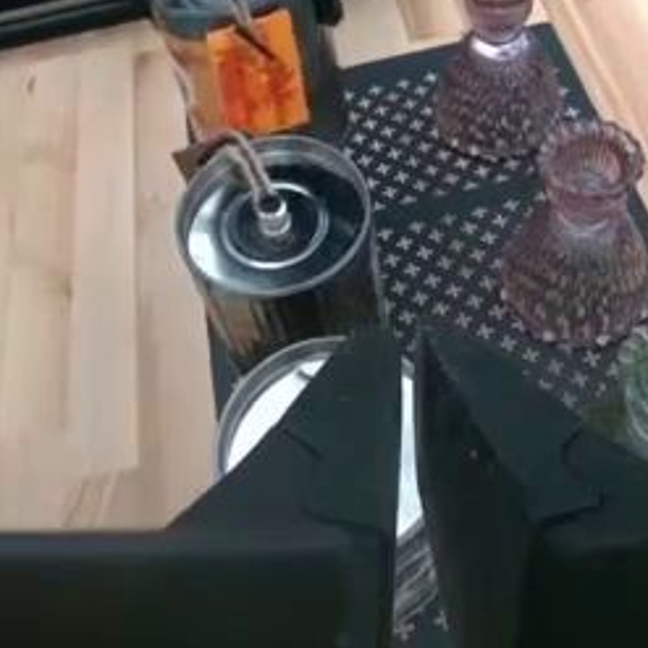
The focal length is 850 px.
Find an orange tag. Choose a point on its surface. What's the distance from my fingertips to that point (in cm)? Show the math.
Where the fingertips would meet: pixel (408, 352), depth ~ 10.9 cm
Orange tag: pixel (261, 66), depth ~ 36.0 cm
Forward = object depth - fingertip depth = 36.0 - 10.9 = 25.1 cm
Right of the fingertips ~ -3.8 cm
Down from the fingertips ~ -7.8 cm
Straight-line distance = sqrt(forward**2 + right**2 + down**2) = sqrt(25.1**2 + (-3.8)**2 + (-7.8)**2) = 26.6 cm
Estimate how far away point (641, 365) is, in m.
0.271
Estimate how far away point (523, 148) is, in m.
0.439
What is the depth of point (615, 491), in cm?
6.3
